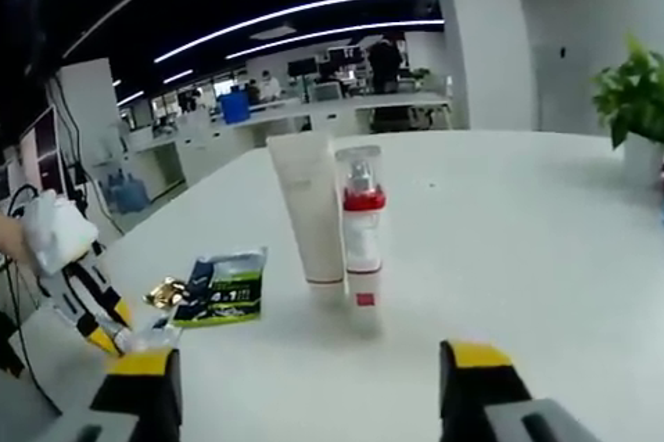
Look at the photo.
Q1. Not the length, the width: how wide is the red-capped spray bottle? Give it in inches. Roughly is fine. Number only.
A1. 1

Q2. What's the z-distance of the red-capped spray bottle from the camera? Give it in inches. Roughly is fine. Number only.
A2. 9

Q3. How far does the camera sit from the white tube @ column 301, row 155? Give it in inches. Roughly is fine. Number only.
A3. 10

